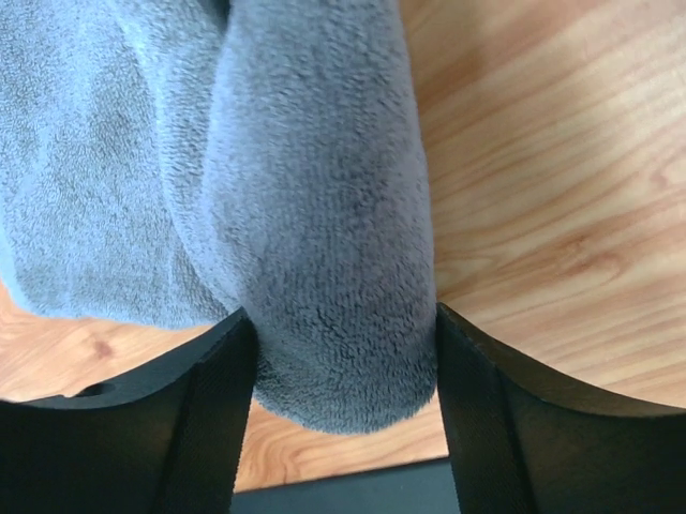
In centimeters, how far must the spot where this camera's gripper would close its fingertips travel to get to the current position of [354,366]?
3.1

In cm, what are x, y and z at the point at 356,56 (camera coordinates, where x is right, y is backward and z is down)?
(0.1, -9.9, -4.9)

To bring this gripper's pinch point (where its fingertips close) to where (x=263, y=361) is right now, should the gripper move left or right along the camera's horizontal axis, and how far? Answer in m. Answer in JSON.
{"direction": "left", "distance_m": 0.026}

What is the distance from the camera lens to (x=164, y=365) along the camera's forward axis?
0.090 m

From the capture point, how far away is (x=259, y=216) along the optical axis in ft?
0.365

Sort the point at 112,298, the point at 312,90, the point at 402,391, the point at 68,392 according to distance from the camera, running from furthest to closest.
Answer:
1. the point at 68,392
2. the point at 112,298
3. the point at 402,391
4. the point at 312,90

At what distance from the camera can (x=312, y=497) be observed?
223mm

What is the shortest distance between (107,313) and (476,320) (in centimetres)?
15.1

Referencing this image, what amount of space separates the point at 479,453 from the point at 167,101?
0.127 metres

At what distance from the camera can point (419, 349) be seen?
121 millimetres

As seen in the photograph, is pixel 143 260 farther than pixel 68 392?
No

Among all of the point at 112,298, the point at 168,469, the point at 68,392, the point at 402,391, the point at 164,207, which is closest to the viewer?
the point at 168,469

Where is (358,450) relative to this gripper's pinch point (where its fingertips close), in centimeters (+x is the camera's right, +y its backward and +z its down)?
(0.5, -4.8, 7.0)

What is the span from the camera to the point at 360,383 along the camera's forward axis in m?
0.121

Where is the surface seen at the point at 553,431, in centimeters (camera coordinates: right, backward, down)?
(3.0, -6.2, 2.6)

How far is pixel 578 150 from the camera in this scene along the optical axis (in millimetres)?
114

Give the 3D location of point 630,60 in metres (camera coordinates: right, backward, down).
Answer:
(0.070, -0.102, -0.050)

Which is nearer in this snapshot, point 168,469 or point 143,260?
point 168,469

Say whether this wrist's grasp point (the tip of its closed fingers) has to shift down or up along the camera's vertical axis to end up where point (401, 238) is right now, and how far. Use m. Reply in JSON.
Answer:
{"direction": "up", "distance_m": 0.026}

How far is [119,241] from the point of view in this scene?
0.545 feet

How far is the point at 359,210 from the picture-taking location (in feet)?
0.353

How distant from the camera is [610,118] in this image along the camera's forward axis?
0.109 m

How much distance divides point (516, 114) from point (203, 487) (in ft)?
0.404

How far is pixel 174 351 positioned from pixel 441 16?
0.370ft

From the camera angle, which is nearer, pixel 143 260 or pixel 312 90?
pixel 312 90

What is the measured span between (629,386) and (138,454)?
143mm

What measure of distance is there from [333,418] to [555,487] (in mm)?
74
